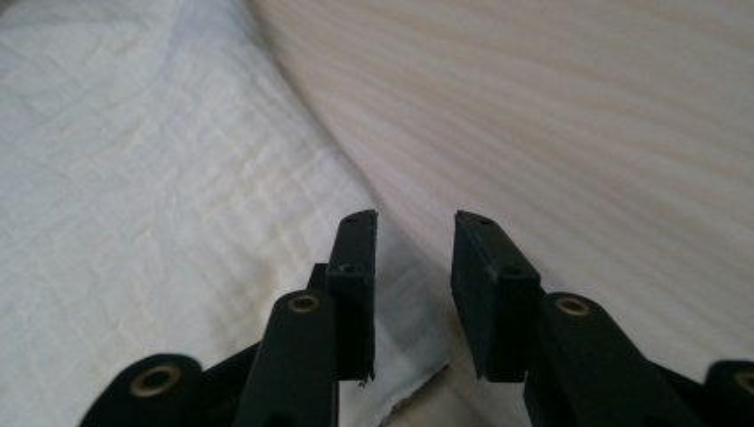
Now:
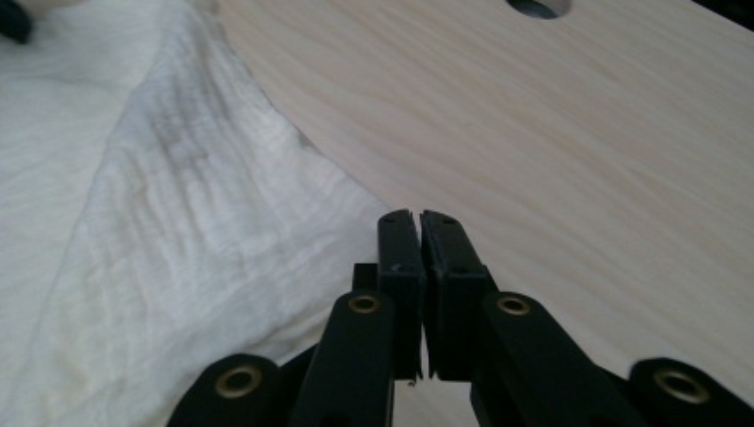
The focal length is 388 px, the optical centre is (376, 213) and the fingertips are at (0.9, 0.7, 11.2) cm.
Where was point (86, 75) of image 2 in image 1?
[115, 11]
